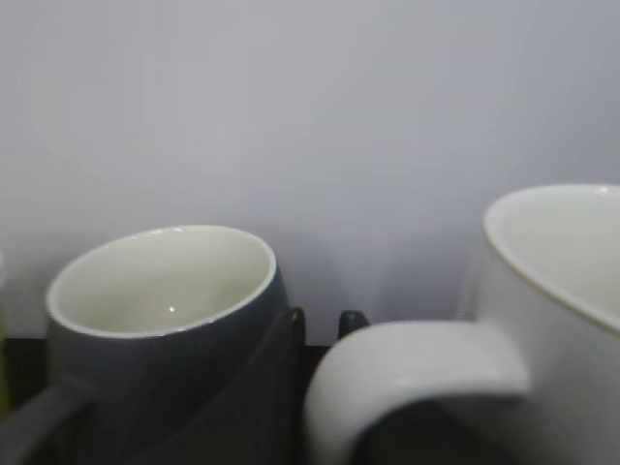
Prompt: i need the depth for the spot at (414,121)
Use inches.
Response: 10

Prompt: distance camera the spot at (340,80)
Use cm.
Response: 24

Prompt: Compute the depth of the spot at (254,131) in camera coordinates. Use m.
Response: 0.25

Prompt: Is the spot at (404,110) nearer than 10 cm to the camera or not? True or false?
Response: False

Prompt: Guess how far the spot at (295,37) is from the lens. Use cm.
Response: 23

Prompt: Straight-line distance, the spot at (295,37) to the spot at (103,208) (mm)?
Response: 149

